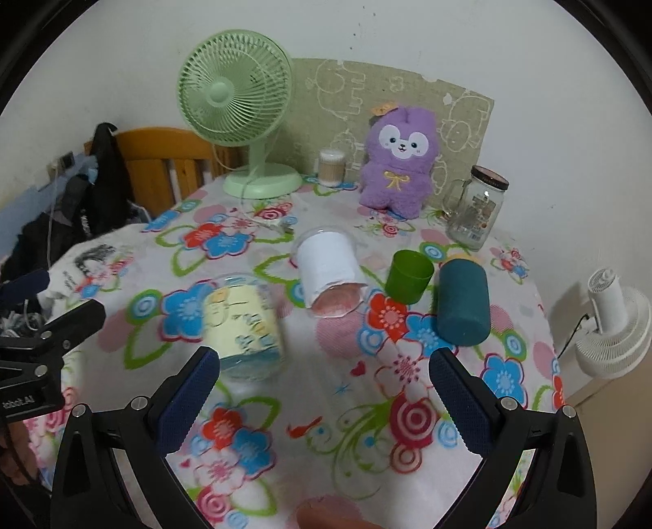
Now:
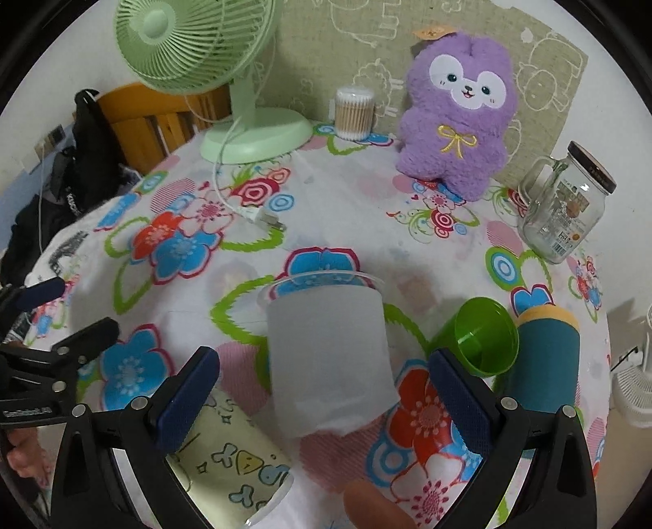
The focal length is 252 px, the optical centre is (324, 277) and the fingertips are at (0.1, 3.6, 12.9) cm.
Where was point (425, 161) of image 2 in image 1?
[377, 195]
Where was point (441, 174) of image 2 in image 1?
[388, 203]
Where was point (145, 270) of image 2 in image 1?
[199, 253]
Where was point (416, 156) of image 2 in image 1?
[371, 192]
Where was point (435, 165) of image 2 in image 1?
[383, 197]
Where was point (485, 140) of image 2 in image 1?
[414, 177]
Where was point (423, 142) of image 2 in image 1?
[375, 183]
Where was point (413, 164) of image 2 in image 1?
[370, 198]
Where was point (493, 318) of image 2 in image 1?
[420, 262]
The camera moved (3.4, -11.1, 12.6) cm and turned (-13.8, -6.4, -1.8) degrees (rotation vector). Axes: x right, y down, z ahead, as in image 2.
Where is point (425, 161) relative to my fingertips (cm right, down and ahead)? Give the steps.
Match in image 1: (377, 195)
Lens distortion: too large to triangulate
Depth ≈ 24.6 cm
Right of the camera ≈ 11.4 cm
Down from the camera ≈ -13.1 cm
From the fingertips = (right, down, depth) − fingertips = (11.4, -13.1, 24.6) − (0.1, 3.6, 12.9) = (11.3, -16.7, 11.7) cm
Between the fingers? no
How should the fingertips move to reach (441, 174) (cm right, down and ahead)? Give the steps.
Match in image 1: (388, 203)
Lens distortion: too large to triangulate
Depth ≈ 25.1 cm
Right of the camera ≈ 13.6 cm
Down from the camera ≈ -12.0 cm
From the fingertips = (right, down, depth) − fingertips = (13.6, -12.0, 25.1) − (0.1, 3.6, 12.9) = (13.5, -15.6, 12.2) cm
Between the fingers? no
